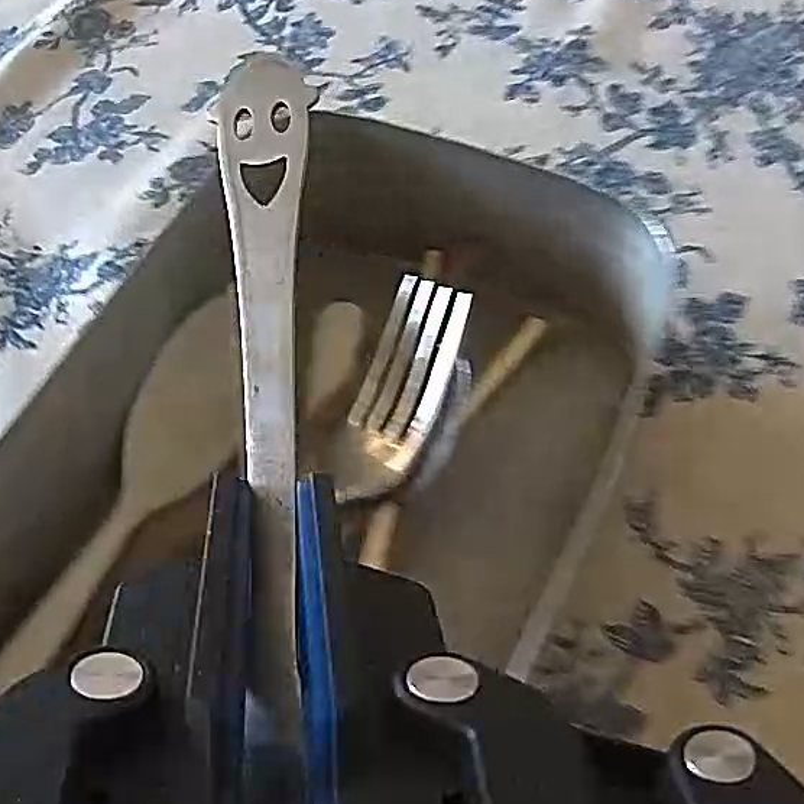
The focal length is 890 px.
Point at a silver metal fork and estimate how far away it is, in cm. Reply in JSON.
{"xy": [376, 447], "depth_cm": 21.2}
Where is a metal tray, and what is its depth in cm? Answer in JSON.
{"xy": [496, 532], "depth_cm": 21.7}
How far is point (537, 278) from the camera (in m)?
0.245
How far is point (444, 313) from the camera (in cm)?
21.6
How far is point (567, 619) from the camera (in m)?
0.201
